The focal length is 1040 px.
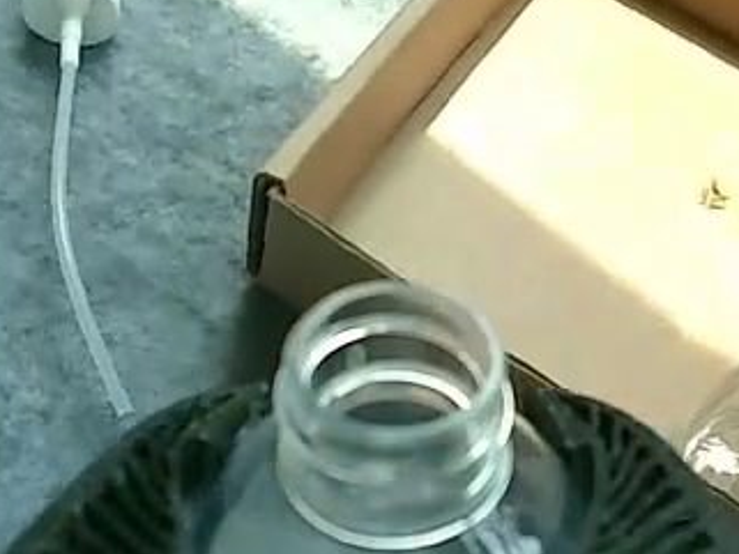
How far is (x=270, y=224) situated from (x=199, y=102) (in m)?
0.064

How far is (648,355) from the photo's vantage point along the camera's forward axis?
241mm

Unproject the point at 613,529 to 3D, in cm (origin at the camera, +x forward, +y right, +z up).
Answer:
(9.9, 2.3, -2.4)

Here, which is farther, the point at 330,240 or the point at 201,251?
the point at 201,251

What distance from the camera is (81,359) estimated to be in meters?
0.226

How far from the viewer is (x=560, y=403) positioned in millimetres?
120

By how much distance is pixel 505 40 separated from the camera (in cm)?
28.2

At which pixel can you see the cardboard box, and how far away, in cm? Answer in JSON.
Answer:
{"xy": [597, 145], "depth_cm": 27.0}

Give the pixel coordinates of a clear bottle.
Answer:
(392, 368)

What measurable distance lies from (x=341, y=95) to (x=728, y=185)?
11.5cm

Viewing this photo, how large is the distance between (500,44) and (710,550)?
20.8 centimetres

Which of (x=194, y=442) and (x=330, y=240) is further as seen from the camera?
(x=330, y=240)

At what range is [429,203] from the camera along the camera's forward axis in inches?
9.98

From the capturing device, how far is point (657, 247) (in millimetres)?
257

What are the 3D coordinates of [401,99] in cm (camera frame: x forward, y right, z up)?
(25.1, 0.8, 4.3)

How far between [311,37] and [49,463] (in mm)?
128

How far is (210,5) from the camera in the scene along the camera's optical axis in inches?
10.94

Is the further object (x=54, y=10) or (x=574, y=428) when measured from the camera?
(x=54, y=10)

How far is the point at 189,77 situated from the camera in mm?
266
